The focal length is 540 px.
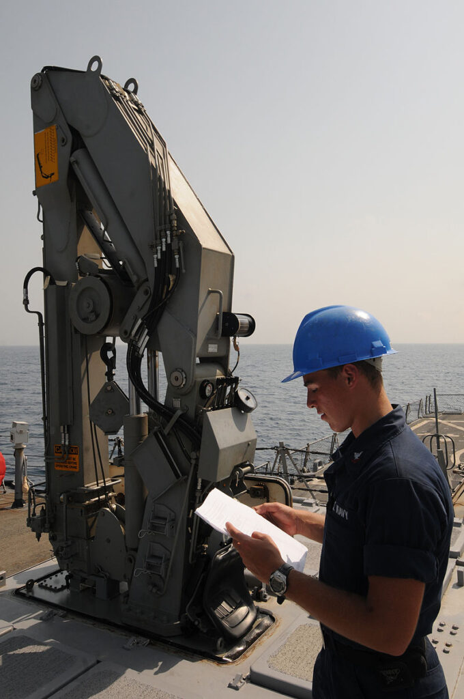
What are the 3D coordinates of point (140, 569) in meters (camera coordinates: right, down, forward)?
(-0.79, 1.89, 4.63)

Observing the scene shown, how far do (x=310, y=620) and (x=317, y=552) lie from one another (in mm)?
1526

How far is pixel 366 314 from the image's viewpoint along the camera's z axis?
7.66ft

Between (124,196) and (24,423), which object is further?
(24,423)

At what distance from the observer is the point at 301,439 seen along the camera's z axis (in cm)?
2598

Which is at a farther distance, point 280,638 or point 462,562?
point 462,562

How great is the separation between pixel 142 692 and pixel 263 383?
2263 inches

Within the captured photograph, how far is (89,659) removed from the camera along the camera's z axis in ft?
13.3

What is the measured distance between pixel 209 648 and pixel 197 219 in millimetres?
3527

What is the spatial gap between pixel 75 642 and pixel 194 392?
223 centimetres

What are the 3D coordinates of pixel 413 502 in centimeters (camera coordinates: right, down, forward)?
(58, 49, 173)

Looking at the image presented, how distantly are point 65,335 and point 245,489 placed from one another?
2285mm

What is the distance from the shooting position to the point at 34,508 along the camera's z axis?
5.47 m

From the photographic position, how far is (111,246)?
532 centimetres

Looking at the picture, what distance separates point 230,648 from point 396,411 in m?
3.12

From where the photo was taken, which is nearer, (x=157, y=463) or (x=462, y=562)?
(x=157, y=463)

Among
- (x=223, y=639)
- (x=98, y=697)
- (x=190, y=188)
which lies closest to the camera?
(x=98, y=697)

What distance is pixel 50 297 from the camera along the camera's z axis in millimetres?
5219

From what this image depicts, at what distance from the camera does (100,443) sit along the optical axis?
18.0 feet

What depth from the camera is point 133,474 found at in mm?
4883

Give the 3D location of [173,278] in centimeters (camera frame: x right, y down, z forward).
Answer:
(-49, -60, 452)

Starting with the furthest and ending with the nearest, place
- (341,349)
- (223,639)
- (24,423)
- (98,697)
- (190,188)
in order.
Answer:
(24,423), (190,188), (223,639), (98,697), (341,349)

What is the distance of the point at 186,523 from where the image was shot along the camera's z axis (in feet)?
14.9
